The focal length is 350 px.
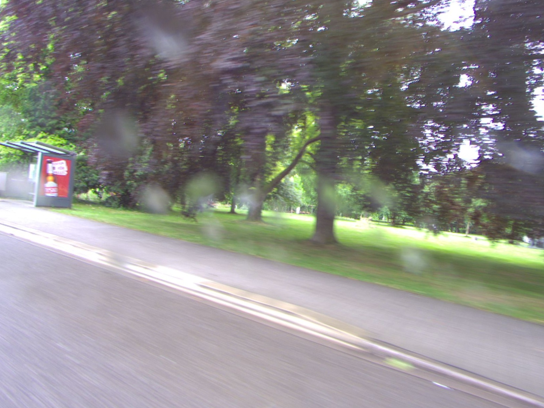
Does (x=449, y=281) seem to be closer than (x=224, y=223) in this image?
Yes

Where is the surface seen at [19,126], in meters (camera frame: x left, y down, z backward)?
(15.58, -4.58, -22.44)

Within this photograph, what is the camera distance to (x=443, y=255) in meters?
15.3

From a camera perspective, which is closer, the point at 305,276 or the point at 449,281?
the point at 305,276

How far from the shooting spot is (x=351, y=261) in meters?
9.75

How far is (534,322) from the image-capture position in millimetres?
5628

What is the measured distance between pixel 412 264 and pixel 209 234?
24.3 ft

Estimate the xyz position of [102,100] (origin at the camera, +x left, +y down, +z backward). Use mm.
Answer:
(4593, -2695, -9750)

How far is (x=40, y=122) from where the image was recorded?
2010 centimetres

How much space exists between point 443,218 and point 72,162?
17919 mm

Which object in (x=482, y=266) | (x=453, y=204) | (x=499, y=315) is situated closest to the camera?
(x=499, y=315)

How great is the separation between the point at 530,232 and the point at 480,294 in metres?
4.51

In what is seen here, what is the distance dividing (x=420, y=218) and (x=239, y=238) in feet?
26.1

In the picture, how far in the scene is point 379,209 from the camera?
325 inches

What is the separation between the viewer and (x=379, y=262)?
9.83 m

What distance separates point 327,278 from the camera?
731 centimetres

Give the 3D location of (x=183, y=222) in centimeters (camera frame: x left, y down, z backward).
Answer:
(458, 93, -1811)

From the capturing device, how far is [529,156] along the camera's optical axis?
5013 millimetres

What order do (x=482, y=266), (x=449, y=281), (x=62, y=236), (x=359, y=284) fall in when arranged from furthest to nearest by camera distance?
(x=482, y=266), (x=62, y=236), (x=449, y=281), (x=359, y=284)

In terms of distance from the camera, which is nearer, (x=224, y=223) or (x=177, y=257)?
(x=177, y=257)

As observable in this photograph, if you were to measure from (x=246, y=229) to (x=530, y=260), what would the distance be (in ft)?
49.3

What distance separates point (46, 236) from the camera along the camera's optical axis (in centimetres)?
891

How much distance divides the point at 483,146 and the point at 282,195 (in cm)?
2937
